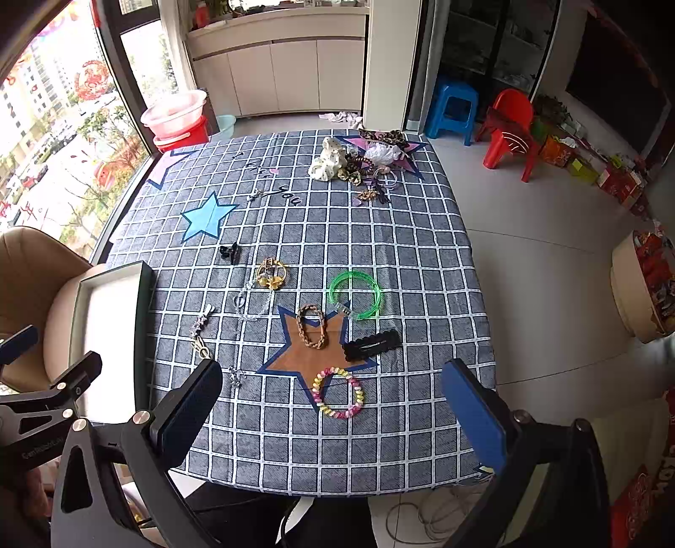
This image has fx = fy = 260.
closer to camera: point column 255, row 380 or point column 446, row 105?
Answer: point column 255, row 380
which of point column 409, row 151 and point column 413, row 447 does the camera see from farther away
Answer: point column 409, row 151
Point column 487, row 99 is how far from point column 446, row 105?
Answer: 41.7 cm
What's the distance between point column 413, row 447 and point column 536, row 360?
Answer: 99.6 cm
